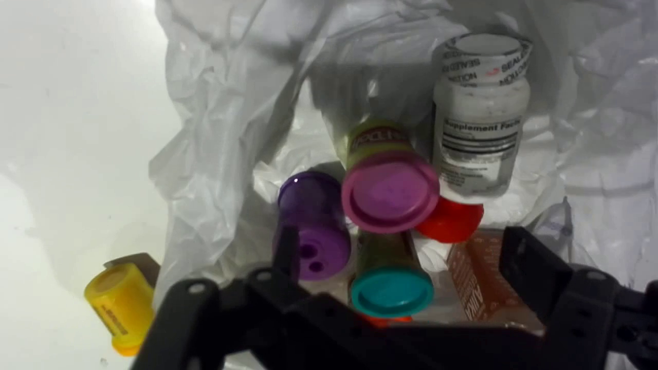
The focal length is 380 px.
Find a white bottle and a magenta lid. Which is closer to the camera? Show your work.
White bottle: pixel (483, 88), depth ≈ 17.4 cm
Magenta lid: pixel (389, 194), depth ≈ 19.6 cm
Compare the depths: 17.4 < 19.6
Closer to the camera: white bottle
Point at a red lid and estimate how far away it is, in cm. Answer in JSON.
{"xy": [451, 224], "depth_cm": 22.8}
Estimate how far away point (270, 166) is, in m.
0.241
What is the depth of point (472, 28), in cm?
19.4
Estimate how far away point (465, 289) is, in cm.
27.0
